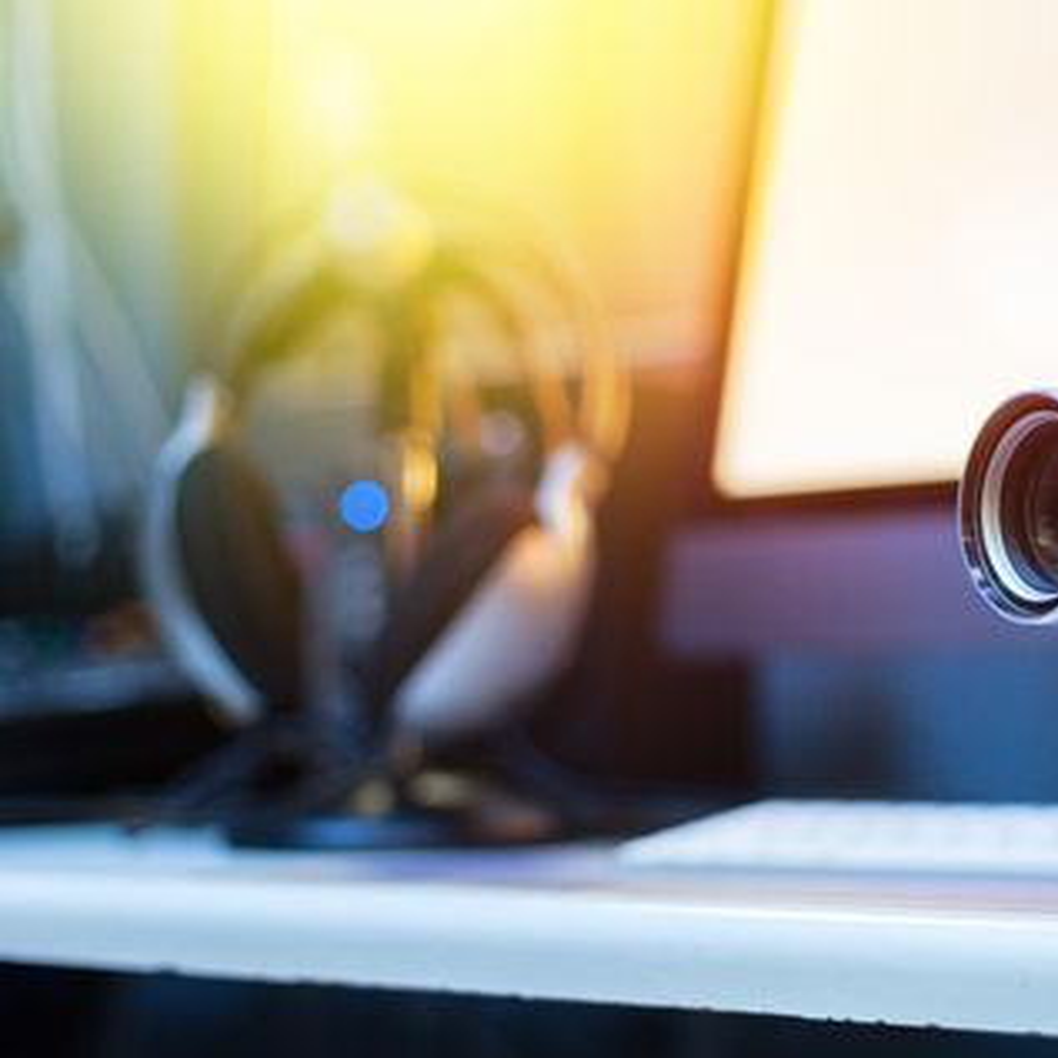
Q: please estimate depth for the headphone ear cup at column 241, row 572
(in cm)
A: 126.8 centimetres
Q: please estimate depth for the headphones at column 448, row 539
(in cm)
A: 122.0 centimetres
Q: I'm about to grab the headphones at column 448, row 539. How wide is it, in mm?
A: 182 millimetres
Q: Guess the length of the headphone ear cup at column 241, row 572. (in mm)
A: 108 millimetres
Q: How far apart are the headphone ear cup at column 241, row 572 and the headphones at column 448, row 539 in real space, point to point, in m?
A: 0.102 metres
